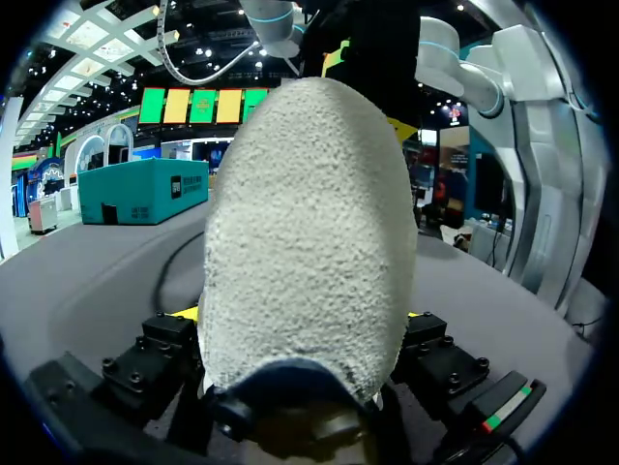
Question: Tell me if the teal box at (140,189) is nearer to the camera than 200 millimeters. Return a boolean.
Answer: false

Question: Say which is nearer to the lens: pixel (231,354) or pixel (193,170).
Answer: pixel (231,354)

Question: If you stretched a string from pixel (276,68) straight to the teal box at (140,189), how long would it be (mm)? A rough figure will do. Leave out the unit.
Answer: 5981

Question: Find out if pixel (131,183) is farther than 200 millimeters from the camera
Return a boolean.
Answer: true

Question: Is pixel (192,350) out past 100 millimeters from the camera? Return a boolean.
Answer: false

Question: distance pixel (191,175) and pixel (193,170)
In mm, please. A rough figure will do. Leave out the unit.
Answer: 22

Question: Which of pixel (191,175) and pixel (241,95) is the camera farther from?
Answer: pixel (241,95)

Question: In this picture, how far from the camera is pixel (276,68) (mm)? A rough figure will do. Leave out the unit.
Answer: 4342

